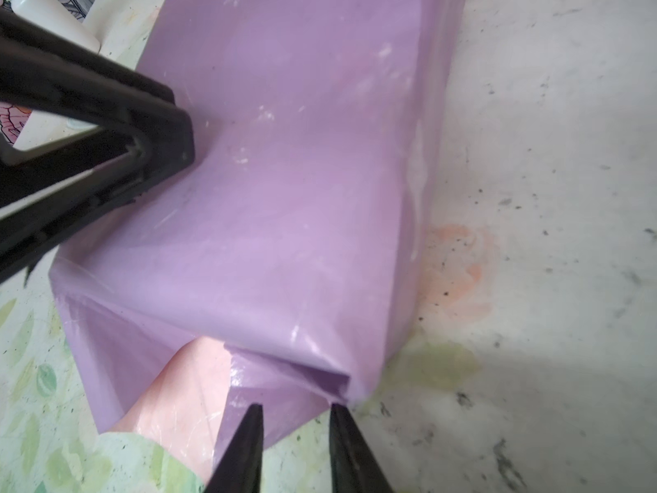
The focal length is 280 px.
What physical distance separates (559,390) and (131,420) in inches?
8.32

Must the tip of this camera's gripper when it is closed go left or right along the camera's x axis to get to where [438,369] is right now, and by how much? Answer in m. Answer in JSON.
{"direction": "right", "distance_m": 0.056}

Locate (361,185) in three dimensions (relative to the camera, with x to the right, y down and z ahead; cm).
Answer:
(0.7, -1.3, 6.5)

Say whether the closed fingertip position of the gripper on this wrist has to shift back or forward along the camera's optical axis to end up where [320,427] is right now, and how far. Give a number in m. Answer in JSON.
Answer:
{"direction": "forward", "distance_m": 0.028}

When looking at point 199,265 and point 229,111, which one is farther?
point 229,111

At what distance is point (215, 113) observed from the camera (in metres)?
0.097

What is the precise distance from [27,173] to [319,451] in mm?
153

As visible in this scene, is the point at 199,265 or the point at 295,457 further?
the point at 295,457

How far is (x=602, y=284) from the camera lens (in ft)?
0.362

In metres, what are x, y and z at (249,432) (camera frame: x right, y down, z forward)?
(-0.022, 0.049, 0.073)

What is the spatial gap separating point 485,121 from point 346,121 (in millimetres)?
106

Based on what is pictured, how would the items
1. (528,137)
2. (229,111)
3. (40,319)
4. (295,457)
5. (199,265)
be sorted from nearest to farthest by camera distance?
(199,265) → (229,111) → (295,457) → (528,137) → (40,319)

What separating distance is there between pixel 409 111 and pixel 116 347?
14.6cm

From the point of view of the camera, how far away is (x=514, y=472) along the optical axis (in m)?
0.097

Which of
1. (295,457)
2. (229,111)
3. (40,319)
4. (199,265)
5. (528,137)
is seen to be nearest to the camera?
(199,265)

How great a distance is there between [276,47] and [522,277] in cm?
12.2

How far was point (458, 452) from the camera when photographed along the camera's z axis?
103 millimetres

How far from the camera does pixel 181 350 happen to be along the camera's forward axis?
6.16 inches

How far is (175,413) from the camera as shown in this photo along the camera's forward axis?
14.3 centimetres

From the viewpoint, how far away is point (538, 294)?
11.5cm

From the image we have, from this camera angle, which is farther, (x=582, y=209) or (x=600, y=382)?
(x=582, y=209)

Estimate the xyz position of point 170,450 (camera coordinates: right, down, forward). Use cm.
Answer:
(-8.7, 10.5, 13.6)

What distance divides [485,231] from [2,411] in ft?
1.223

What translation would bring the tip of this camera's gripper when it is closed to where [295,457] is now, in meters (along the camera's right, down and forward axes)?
(-0.003, 0.033, 0.027)

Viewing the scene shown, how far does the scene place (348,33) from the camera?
8.4cm

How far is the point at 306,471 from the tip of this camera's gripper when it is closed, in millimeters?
43

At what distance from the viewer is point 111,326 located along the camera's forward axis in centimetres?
11.4
